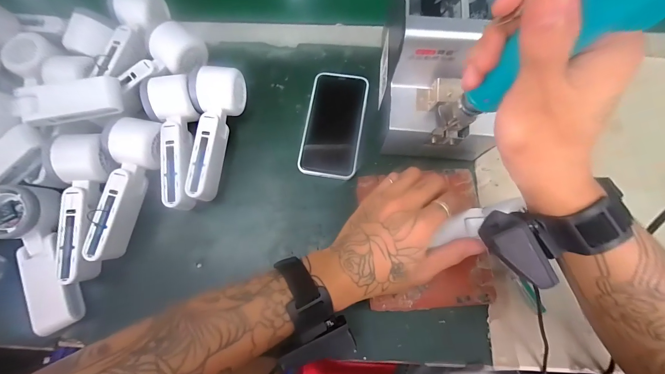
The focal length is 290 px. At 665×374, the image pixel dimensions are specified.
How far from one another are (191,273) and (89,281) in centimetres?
11.4

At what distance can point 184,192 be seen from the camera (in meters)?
0.332

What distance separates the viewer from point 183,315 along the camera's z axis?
0.705 feet

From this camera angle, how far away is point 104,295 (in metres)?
0.332

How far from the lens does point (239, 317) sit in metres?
0.221

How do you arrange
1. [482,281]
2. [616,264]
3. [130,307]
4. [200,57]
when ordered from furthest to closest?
[200,57] > [130,307] > [482,281] > [616,264]

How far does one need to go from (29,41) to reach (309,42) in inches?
13.69

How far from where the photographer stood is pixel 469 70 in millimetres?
201

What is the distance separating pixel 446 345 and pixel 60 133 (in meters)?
0.504

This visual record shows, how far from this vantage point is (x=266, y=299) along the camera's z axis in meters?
0.234

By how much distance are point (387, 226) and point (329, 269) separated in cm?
6.4

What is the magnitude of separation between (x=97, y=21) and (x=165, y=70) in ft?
0.309

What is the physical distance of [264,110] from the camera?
0.397 m

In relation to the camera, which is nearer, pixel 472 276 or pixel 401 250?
pixel 401 250

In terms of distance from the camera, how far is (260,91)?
40.3 centimetres

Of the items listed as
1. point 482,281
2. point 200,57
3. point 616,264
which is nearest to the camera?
point 616,264

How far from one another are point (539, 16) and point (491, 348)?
1.060 ft

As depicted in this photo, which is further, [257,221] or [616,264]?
[257,221]

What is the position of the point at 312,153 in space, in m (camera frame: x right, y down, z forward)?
(-0.026, -0.043, 0.372)

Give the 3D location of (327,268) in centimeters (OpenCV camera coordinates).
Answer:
(-0.4, 7.4, 25.8)

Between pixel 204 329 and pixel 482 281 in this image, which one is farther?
pixel 482 281

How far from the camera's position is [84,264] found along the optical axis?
12.47 inches

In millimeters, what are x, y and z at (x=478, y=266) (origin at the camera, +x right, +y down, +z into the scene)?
(152, 83, 300)
